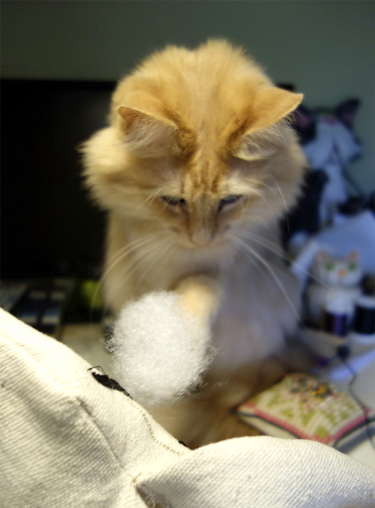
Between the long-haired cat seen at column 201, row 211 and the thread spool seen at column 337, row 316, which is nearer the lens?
long-haired cat

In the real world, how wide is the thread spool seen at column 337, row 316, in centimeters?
2.8

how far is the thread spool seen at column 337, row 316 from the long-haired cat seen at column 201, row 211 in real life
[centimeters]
23.3

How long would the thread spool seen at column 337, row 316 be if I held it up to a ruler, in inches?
1.8

